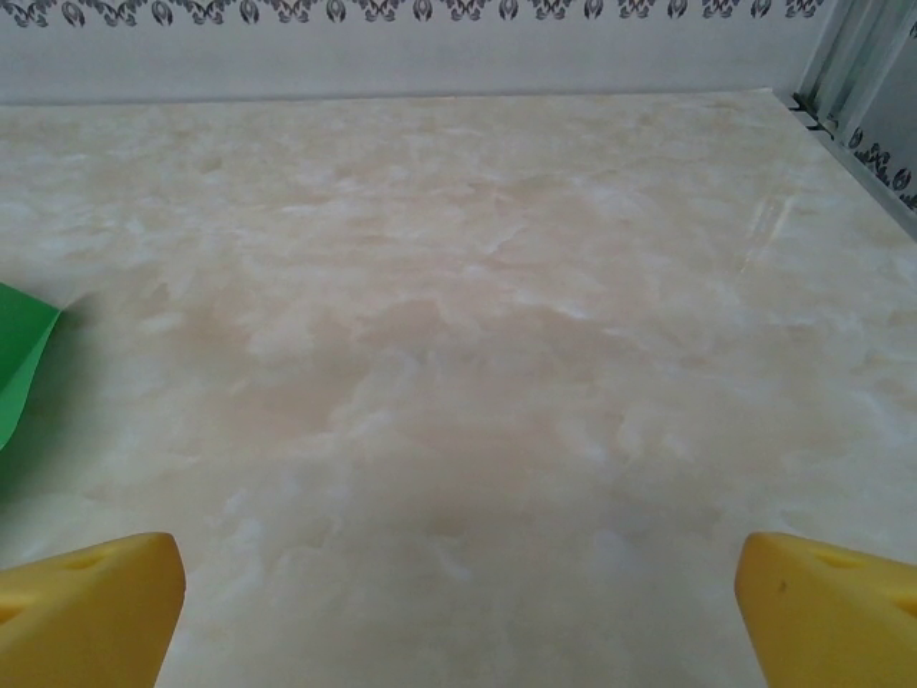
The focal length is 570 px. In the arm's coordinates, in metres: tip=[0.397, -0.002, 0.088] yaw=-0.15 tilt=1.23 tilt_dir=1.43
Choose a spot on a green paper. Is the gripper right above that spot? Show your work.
Green paper: at (26, 318)
Spot straight below the gripper: below the picture
Offset right in the picture: about -0.178 m
Offset up in the picture: about 0.129 m
Picture right, in the arm's axes = (cos(yaw), sin(yaw)) = (cos(-0.15), sin(-0.15)) = (0.989, -0.149)
Picture up, in the arm's axes = (-sin(yaw), cos(yaw)) = (0.149, 0.989)
Move = offset right * picture right + offset up * picture up = -0.178 * (0.989, -0.149) + 0.129 * (0.149, 0.989) = (-0.157, 0.154) m
New position = tip + move = (0.397, -0.002) + (-0.157, 0.154) = (0.240, 0.152) m
Length of the move = sqrt((-0.157)^2 + 0.154^2) = 0.220 m
Lined up (within 0.02 m)? 0.220 >= 0.02, so no
